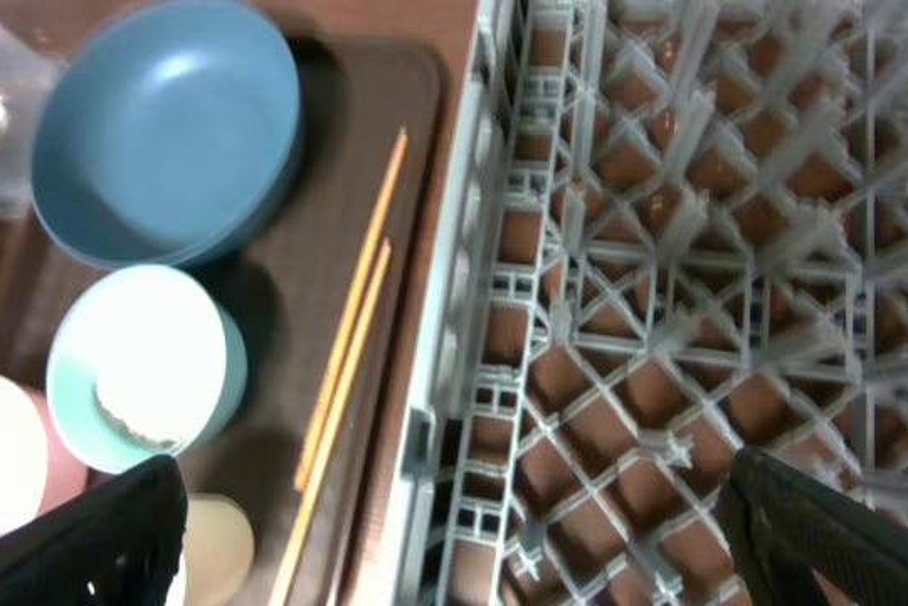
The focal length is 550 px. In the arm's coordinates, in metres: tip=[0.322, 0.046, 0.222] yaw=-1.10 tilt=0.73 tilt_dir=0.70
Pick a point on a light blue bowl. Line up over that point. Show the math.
Light blue bowl: pixel (148, 330)
Going straight down, the gripper lands at: (521, 470)
Gap right in the picture: about -0.242 m
Gap up in the picture: about 0.084 m
Picture right, in the arm's axes = (cos(yaw), sin(yaw)) = (cos(-1.10), sin(-1.10)) = (0.454, -0.891)
Picture up, in the arm's axes = (-sin(yaw), cos(yaw)) = (0.891, 0.454)
Move = gap right * picture right + gap up * picture up = -0.242 * (0.454, -0.891) + 0.084 * (0.891, 0.454) = (-0.035, 0.254) m
New position = tip + move = (0.322, 0.046) + (-0.035, 0.254) = (0.287, 0.300) m
Length of the move = sqrt((-0.035)^2 + 0.254^2) = 0.256 m
Already lined up (within 0.02 m)? 0.256 >= 0.02, so no
